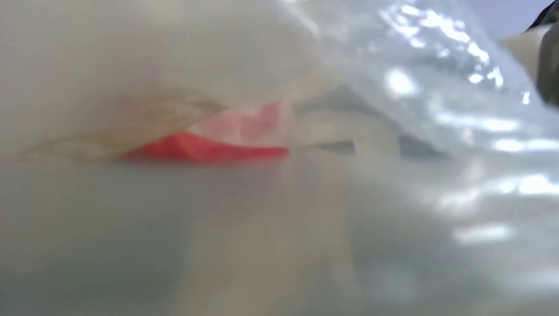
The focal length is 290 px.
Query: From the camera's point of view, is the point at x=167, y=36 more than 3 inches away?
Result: Yes
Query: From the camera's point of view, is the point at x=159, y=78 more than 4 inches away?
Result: Yes
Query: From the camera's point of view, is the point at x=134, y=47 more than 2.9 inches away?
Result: Yes
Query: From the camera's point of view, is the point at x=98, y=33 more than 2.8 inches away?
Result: Yes
